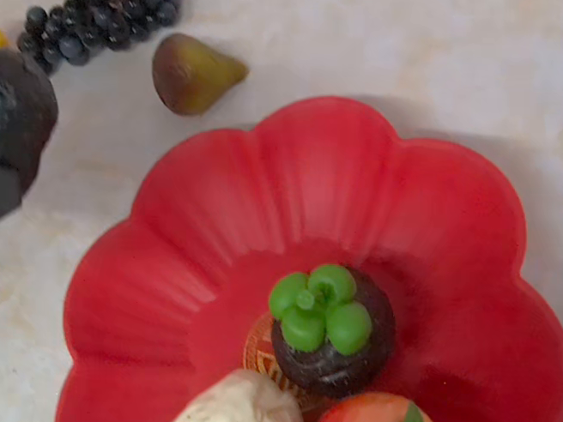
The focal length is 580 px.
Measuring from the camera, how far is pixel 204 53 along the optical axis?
407 millimetres

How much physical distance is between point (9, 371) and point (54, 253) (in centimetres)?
8.6

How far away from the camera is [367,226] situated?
0.340 m

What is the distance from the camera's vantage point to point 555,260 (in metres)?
0.316

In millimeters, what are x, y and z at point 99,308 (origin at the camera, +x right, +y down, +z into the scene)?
(-111, 55, 333)

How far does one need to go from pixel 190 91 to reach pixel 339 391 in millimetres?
222

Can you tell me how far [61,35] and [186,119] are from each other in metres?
0.137

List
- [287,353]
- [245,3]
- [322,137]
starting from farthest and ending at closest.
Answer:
[245,3] > [322,137] > [287,353]

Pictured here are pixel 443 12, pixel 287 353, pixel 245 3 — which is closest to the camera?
pixel 287 353

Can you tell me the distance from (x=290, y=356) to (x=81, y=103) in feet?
0.997

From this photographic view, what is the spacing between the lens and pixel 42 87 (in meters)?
0.229

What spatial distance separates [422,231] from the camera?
318 millimetres

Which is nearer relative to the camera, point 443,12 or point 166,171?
point 166,171

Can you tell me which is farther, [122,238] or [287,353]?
[122,238]

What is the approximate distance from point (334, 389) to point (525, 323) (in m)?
0.088

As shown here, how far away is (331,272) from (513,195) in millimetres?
88

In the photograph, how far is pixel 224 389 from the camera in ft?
0.878

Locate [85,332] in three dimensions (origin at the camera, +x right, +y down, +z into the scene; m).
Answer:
(-0.116, 0.066, 0.322)

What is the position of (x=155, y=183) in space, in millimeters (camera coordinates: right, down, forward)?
(-80, -16, 352)

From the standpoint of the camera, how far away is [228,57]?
42.4 centimetres

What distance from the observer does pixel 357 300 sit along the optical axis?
277 millimetres

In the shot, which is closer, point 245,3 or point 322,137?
point 322,137

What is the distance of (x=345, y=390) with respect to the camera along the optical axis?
0.926 ft
